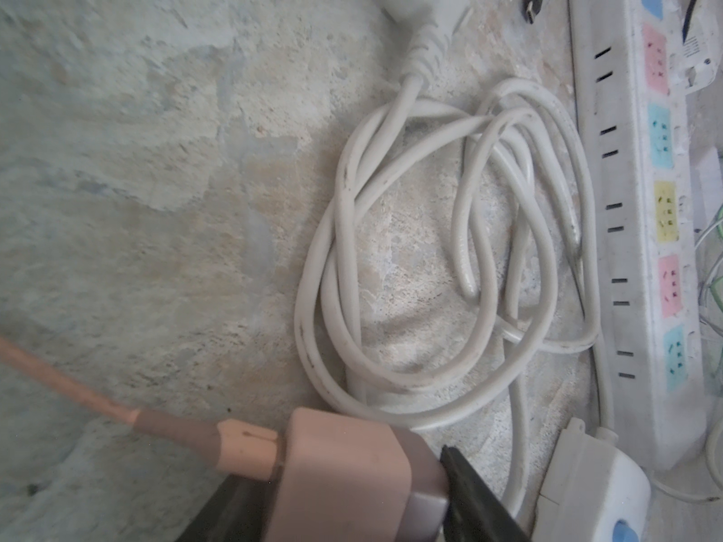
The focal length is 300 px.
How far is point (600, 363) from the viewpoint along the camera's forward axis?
197 millimetres

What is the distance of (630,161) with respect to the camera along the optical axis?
18.1 centimetres

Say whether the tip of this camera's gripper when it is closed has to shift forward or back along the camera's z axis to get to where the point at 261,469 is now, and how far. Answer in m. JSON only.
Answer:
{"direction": "back", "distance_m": 0.021}

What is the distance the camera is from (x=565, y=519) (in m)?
0.15

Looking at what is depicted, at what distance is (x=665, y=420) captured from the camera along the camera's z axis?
18.5 cm

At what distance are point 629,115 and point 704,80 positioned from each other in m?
0.15

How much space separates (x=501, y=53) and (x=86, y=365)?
8.54 inches

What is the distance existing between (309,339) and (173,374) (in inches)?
1.60

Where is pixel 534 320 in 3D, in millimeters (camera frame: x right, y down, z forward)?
(73, 20, 132)

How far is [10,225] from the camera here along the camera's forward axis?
69 mm

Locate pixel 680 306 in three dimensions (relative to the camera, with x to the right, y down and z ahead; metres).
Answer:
(0.205, 0.022, 0.204)

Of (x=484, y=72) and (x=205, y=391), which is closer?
(x=205, y=391)

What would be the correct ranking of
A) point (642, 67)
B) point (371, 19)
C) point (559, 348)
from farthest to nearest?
point (642, 67) → point (559, 348) → point (371, 19)

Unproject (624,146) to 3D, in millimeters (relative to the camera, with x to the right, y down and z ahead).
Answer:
(149, -66, 184)

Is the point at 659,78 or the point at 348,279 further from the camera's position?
the point at 659,78

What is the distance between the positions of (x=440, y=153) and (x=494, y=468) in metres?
0.15

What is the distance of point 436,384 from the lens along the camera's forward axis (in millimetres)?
105

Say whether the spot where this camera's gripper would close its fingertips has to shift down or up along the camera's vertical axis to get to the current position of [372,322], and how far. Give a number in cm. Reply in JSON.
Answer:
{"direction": "up", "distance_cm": 3.6}

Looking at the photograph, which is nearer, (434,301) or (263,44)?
(263,44)

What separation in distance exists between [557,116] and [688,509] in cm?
37.2

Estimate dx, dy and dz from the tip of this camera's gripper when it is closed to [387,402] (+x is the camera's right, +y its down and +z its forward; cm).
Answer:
(1.6, -0.6, 3.0)

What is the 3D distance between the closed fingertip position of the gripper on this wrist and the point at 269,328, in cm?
4.6

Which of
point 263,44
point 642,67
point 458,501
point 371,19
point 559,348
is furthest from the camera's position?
point 642,67

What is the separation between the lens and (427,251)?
0.445 feet

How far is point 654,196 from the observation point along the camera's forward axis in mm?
189

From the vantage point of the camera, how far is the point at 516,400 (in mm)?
159

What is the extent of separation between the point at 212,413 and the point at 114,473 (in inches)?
1.05
